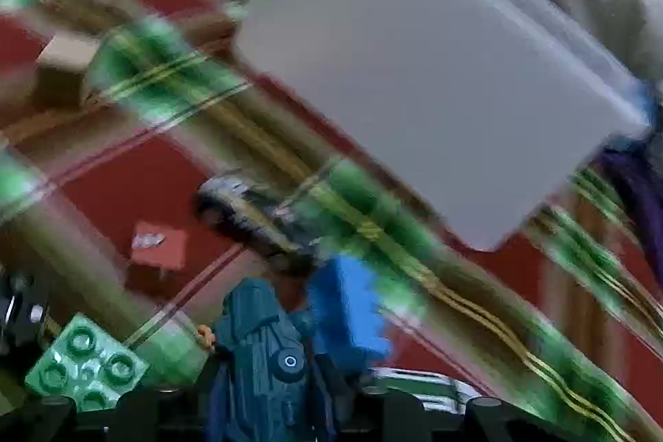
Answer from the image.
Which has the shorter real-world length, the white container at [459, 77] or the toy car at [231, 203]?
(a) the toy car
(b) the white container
a

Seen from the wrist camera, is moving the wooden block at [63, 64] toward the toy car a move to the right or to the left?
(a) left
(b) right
b

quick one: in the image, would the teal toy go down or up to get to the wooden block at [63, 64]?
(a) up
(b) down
a

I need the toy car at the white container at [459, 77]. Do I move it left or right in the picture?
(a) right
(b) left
a

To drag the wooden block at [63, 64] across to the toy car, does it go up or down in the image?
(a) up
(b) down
b

